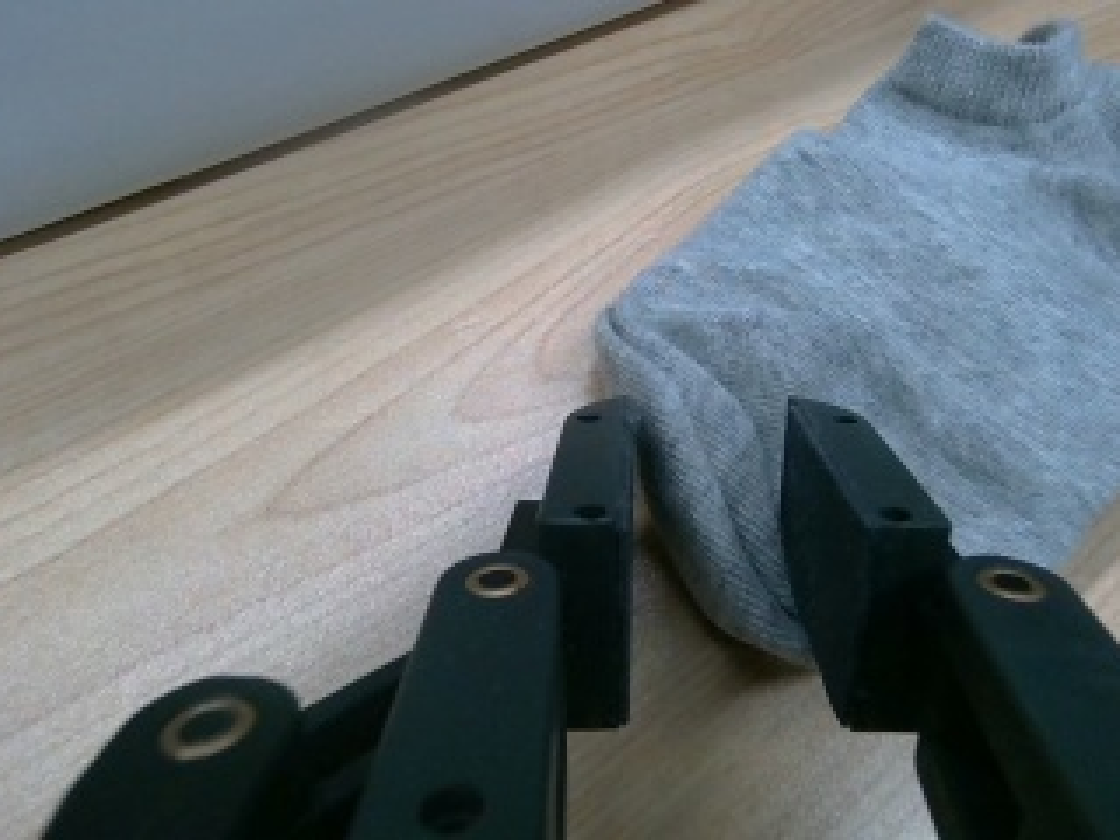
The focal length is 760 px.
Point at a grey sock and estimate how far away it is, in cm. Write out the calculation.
Pixel: (950, 274)
Edges: (777, 150), (1107, 503)
Size in the image = √((1107 - 777)² + (503 - 150)²) = 483 px
Physical size ≈ 8.2 cm
Distance = focal length × physical size / size in the image = 760 × 8.2 / 483 = 12.9 cm
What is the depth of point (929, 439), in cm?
10.8
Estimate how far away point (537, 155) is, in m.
0.16
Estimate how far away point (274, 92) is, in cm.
13.6
